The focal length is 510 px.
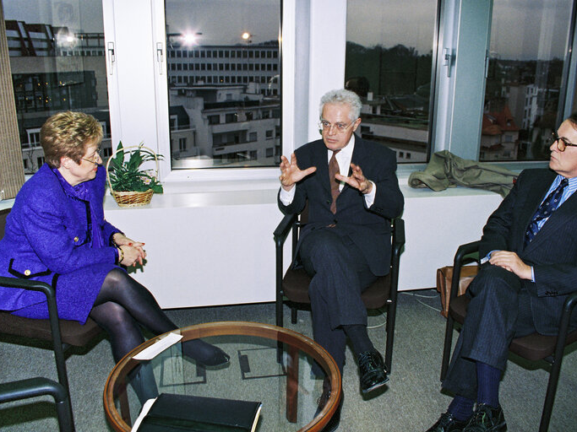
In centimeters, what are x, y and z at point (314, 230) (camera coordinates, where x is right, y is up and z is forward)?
(13, -7, 253)

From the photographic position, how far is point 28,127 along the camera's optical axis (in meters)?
3.00

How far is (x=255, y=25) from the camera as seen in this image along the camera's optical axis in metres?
3.14

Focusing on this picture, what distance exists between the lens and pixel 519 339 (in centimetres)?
197

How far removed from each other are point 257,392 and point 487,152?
2724 millimetres

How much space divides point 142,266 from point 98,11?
4.78ft

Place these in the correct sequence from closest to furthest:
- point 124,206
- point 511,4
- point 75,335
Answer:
point 75,335, point 124,206, point 511,4

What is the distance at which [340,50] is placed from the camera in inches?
123

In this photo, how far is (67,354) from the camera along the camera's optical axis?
2.68 meters

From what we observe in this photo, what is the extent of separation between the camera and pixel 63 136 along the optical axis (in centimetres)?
205

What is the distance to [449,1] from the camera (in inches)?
131

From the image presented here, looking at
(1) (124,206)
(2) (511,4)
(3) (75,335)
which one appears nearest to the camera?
(3) (75,335)

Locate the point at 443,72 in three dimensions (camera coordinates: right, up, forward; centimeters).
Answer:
(104, 97, 343)

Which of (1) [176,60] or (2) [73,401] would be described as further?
(1) [176,60]

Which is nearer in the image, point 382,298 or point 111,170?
point 382,298

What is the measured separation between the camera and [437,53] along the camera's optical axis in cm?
346

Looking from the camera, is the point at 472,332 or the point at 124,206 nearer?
the point at 472,332

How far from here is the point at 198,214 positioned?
282 centimetres

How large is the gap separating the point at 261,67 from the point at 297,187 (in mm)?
999

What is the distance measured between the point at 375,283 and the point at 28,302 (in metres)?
1.49

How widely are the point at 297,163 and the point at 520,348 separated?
4.47ft

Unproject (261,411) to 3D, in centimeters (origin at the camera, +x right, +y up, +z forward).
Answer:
(-8, -60, 156)

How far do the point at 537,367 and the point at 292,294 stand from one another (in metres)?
1.35
